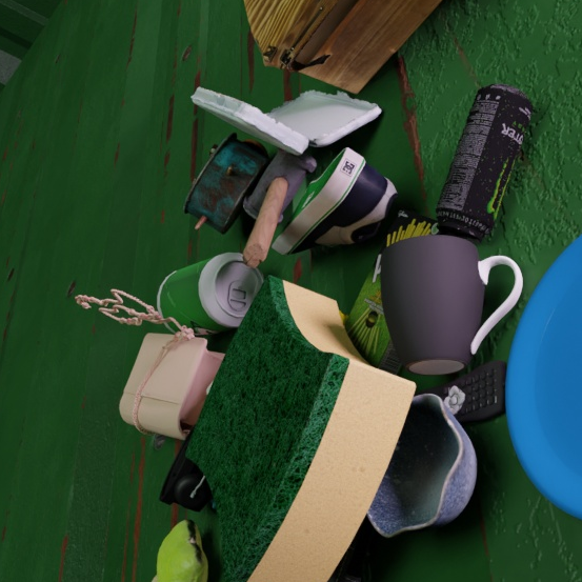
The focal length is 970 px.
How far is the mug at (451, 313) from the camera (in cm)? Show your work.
Opposite edges: (379, 283), (523, 283)
Physical span ≈ 11.9 cm
Span in the image = 523 − 379 = 144 px
Distance from the camera = focal length × physical span ÷ span in the image = 970 × 11.9 ÷ 144 = 80.2 cm
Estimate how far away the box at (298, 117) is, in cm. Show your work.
Opposite edges: (193, 104), (381, 109)
Physical span ≈ 22.2 cm
Span in the image = √((381 − 193)² + (109 − 104)²) = 188 px
Distance from the camera = focal length × physical span ÷ span in the image = 970 × 22.2 ÷ 188 = 114.5 cm
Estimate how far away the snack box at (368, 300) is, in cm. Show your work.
Opposite edges: (407, 211), (367, 361)
Physical span ≈ 14.6 cm
Span in the image = √((407 − 367)² + (361 − 211)²) = 155 px
Distance from the camera = focal length × physical span ÷ span in the image = 970 × 14.6 ÷ 155 = 91.4 cm
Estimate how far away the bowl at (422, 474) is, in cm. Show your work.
Opposite edges: (444, 398), (388, 538)
Physical span ≈ 11.6 cm
Span in the image = √((444 − 388)² + (538 − 398)²) = 151 px
Distance from the camera = focal length × physical span ÷ span in the image = 970 × 11.6 ÷ 151 = 74.5 cm
